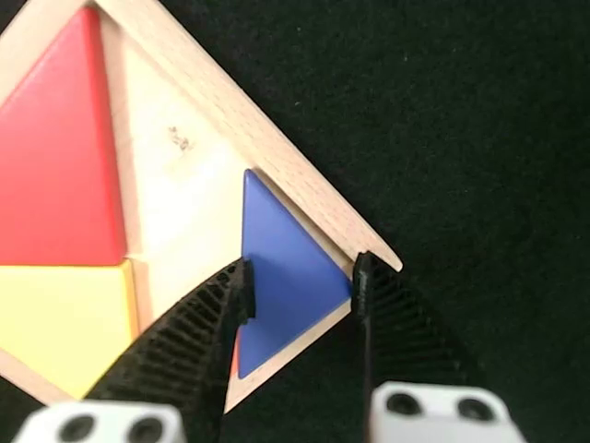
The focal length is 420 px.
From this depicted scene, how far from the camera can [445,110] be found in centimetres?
12.4

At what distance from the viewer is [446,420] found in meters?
0.07

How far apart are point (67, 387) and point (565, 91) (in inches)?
7.29

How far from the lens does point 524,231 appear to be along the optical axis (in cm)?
13.8

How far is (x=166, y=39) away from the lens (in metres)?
0.11

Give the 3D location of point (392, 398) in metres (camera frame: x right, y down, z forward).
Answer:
(0.019, 0.033, 0.076)

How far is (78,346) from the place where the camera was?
0.454 ft

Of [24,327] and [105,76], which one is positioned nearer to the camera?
[105,76]

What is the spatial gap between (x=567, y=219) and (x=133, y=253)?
0.461 feet

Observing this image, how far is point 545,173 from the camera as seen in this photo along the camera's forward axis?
0.13m

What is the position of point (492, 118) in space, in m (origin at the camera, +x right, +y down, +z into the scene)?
(0.061, -0.029, 0.126)

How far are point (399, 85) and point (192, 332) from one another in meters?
0.09

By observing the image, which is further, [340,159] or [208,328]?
[340,159]

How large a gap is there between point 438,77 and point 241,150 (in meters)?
0.06

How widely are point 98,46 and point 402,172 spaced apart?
0.301 ft

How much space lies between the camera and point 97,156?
11.5cm

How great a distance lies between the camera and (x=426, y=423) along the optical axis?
0.234 ft

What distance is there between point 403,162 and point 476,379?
0.218ft

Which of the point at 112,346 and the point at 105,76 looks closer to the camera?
the point at 105,76

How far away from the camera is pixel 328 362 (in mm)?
151

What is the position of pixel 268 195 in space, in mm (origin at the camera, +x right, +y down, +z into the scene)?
(-6, -6, 124)
